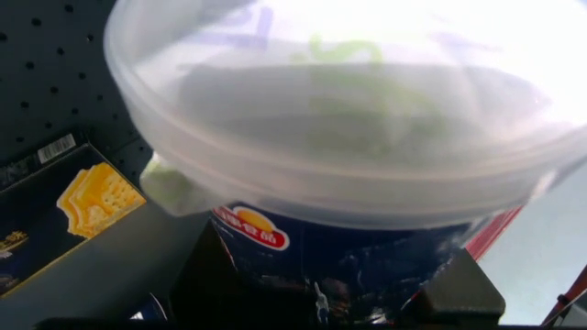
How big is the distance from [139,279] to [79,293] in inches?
2.25

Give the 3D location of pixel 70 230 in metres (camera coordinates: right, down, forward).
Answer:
(-0.212, 0.061, 0.290)

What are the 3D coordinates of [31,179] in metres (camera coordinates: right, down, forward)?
(-0.205, 0.009, 0.238)

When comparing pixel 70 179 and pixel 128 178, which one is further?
pixel 128 178

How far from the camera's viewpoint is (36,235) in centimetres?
27.0

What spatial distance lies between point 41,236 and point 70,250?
3.6 centimetres

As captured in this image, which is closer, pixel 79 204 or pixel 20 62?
pixel 20 62

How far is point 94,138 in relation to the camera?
0.277 metres

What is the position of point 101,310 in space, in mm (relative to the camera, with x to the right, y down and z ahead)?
(-171, 129, 271)

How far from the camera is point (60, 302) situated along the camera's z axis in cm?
27.8

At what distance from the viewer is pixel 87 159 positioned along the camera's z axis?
259 mm

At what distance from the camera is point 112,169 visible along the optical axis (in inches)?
11.02

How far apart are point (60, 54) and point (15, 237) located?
0.161 metres

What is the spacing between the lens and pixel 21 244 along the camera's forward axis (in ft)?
0.877

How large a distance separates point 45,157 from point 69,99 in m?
0.052

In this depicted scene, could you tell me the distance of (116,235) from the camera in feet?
1.028

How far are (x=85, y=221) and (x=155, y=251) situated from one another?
74 mm

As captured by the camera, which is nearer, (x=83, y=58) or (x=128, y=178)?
(x=83, y=58)

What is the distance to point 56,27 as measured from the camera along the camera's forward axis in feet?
0.738

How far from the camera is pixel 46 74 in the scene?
0.237 meters

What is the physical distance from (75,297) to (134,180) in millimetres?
126
